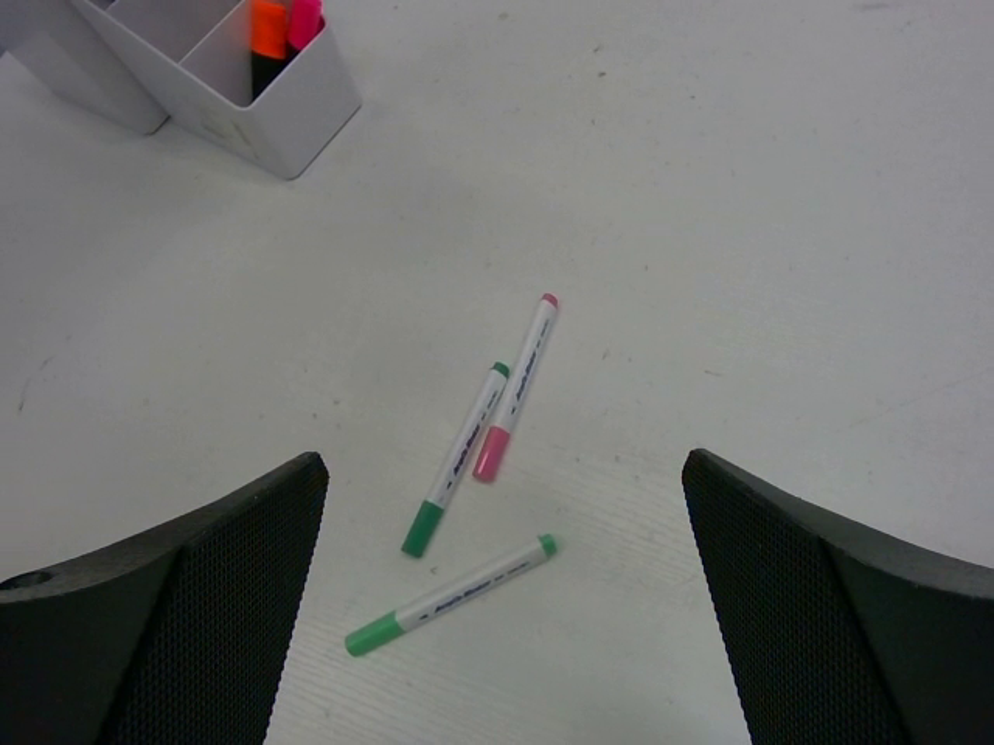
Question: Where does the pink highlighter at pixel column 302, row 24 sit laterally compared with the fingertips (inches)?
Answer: 5.5 left

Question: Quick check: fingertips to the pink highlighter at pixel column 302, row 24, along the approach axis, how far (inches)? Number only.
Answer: 14.4

